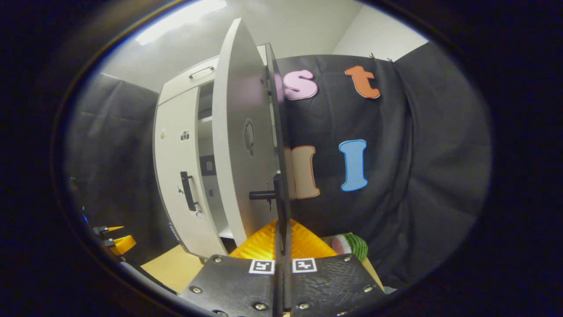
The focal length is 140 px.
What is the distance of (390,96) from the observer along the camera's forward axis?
1.942ft

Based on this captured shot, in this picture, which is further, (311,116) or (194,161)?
(311,116)

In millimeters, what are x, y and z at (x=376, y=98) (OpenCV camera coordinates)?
(563, -426, 621)

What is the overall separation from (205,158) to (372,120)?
3.209 ft

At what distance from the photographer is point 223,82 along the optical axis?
0.111 m

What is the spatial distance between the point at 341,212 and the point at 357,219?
0.493ft

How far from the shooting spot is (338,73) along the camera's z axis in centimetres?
62.5

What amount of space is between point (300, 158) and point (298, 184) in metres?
0.157

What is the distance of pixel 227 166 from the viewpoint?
0.117 meters

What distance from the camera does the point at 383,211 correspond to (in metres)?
0.723

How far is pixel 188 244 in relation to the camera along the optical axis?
43.2 centimetres

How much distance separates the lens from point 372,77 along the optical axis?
1.936 ft

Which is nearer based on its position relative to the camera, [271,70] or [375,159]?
[271,70]

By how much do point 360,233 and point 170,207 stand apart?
111.5cm

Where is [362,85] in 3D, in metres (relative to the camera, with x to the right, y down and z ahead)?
(0.472, -0.511, 0.613)

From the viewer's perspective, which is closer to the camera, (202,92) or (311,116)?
(202,92)

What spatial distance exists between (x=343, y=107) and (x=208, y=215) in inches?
32.57

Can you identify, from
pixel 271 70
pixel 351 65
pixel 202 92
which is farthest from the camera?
pixel 351 65

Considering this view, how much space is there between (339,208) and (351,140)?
446mm

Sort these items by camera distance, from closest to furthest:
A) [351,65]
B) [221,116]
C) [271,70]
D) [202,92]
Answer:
[221,116] → [271,70] → [202,92] → [351,65]

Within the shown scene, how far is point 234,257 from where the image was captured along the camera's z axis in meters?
0.065

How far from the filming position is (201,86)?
0.378 meters

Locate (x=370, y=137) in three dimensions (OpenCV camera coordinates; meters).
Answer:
(0.487, -0.153, 0.663)
